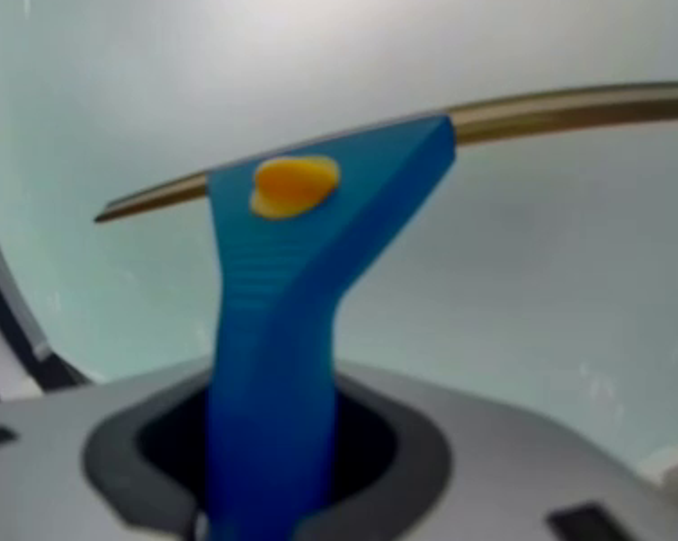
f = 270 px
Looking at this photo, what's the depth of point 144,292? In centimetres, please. Around 18.5 centimetres.
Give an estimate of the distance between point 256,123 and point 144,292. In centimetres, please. Approximately 17.2 centimetres.
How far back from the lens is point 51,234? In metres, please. About 0.204 metres from the camera.
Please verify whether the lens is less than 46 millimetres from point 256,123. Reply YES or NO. NO.
